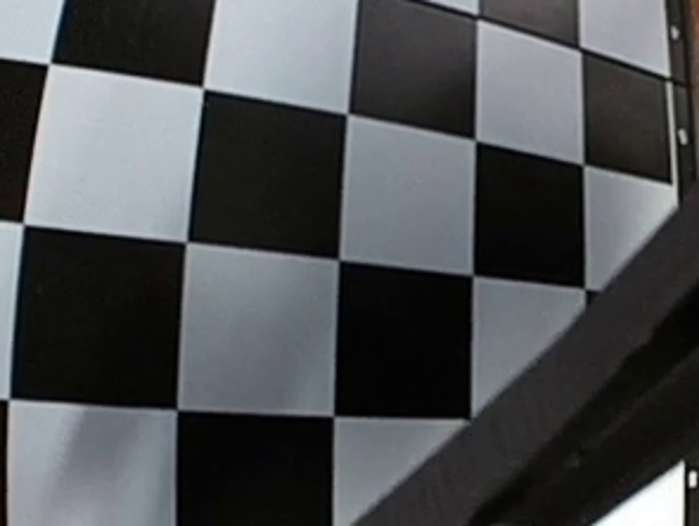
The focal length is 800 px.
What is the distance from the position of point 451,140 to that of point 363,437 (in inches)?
2.69

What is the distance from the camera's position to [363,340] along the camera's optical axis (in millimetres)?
162

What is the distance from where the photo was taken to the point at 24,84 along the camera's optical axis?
0.144 meters

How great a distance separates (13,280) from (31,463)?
0.106ft

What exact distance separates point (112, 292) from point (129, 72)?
43 millimetres

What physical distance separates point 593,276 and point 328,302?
0.068m

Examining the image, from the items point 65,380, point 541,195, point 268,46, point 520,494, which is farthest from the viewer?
point 541,195

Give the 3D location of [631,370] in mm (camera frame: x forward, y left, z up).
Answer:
(80, -30, -12)

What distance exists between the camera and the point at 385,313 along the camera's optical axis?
0.540 ft

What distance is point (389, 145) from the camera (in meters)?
0.171

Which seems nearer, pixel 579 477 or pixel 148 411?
pixel 579 477

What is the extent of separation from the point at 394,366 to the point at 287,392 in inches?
0.93

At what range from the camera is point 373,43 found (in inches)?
6.84

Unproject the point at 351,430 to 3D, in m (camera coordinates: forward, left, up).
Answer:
(0.158, 0.000, -0.033)

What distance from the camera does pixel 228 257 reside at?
15.4 cm

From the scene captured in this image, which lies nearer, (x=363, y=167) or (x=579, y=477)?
(x=579, y=477)

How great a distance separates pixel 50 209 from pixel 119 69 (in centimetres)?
3.1

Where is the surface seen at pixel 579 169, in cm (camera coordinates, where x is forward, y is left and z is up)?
(19.0, -5.6, 2.3)

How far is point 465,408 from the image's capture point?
0.168 m

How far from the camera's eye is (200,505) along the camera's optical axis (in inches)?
5.66

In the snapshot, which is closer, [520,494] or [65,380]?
[520,494]

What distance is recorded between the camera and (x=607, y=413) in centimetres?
8.2

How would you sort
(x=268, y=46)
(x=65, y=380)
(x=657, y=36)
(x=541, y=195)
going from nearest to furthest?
(x=65, y=380)
(x=268, y=46)
(x=541, y=195)
(x=657, y=36)
